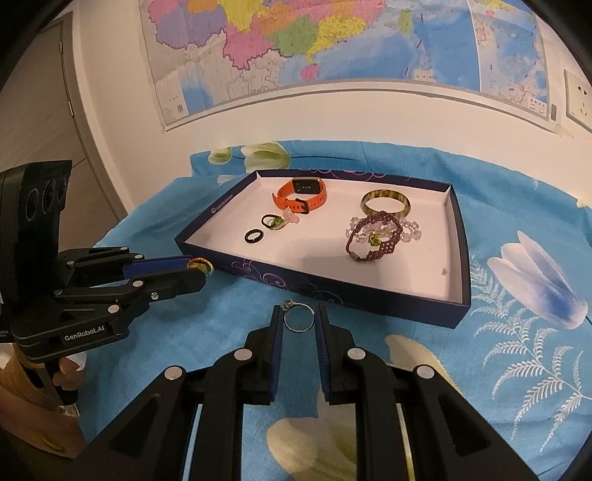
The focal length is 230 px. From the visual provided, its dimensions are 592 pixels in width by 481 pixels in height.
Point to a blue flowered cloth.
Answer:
[518,333]

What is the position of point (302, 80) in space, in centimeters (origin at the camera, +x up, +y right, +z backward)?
(30.6, 0.8, -30.8)

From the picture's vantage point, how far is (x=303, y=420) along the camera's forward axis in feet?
0.387

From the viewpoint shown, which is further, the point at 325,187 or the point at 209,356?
the point at 325,187

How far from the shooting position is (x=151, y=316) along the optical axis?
200 mm

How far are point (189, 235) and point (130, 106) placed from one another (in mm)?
778

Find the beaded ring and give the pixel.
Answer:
[201,265]

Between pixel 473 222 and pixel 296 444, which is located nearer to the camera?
pixel 296 444

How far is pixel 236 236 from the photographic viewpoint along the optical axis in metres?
0.272

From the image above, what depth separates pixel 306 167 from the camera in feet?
1.321

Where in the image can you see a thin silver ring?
(299, 330)

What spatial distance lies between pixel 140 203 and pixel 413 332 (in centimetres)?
135.6

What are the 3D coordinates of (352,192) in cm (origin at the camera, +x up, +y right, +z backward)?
(8.7, 7.6, -29.7)

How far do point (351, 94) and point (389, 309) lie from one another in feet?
1.095

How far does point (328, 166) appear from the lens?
37.9 cm

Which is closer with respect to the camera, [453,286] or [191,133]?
[453,286]

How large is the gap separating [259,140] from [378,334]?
0.444 m

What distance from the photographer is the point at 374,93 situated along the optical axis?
0.901 ft

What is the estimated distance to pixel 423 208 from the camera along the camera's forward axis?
0.812 feet

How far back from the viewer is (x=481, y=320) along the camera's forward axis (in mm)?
134
